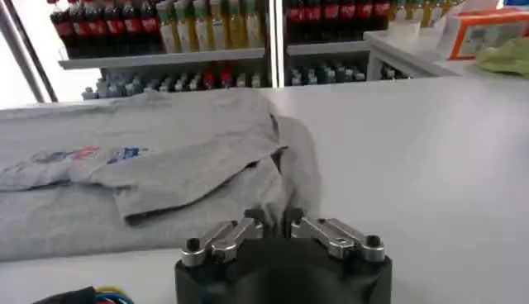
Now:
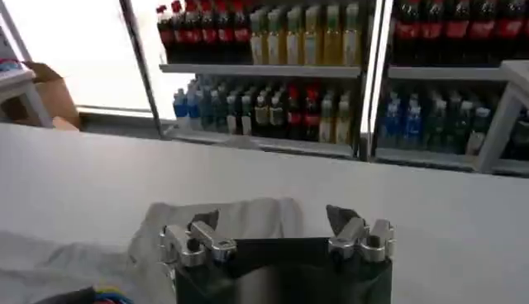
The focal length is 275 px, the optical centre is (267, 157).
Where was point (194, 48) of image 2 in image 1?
[99, 40]
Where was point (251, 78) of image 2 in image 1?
[165, 70]
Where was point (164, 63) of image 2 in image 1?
[65, 59]
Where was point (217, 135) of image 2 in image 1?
hidden
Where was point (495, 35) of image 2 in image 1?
[357, 16]
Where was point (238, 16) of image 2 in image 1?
[144, 5]
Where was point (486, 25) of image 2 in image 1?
[350, 7]
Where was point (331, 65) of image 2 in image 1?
[240, 48]
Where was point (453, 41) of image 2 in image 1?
[330, 22]
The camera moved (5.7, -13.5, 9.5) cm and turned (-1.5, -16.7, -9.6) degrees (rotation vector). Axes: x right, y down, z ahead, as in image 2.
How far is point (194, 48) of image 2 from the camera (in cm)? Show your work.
In image 1: (99, 40)
Lens distortion: small
With the camera's turn undone = (99, 40) rotated by (1.5, 16.7, 9.6) degrees = (212, 27)
Parallax in y = 27 − 48 = -21 px
Pixels from centre = 27 − 157 = -130 px
Depth = (focal length × move down − pixels from centre × move ahead) ÷ parallax = (275 × (-13.5) − (-130) × 9.5) ÷ (-21) = (-3712.5 − (-1235)) ÷ (-21) = -2477.5 ÷ (-21) = 118.0 cm
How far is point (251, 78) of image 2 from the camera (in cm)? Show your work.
In image 1: (165, 70)
Lens distortion: small
With the camera's turn undone = (165, 70) rotated by (1.5, 16.7, 9.6) degrees = (264, 58)
Parallax in y = 58 − 78 = -20 px
Pixels from centre = 58 − 157 = -99 px
Depth = (focal length × move down − pixels from centre × move ahead) ÷ parallax = (275 × (-13.5) − (-99) × 9.5) ÷ (-20) = (-3712.5 − (-940.5)) ÷ (-20) = -2772 ÷ (-20) = 138.6 cm
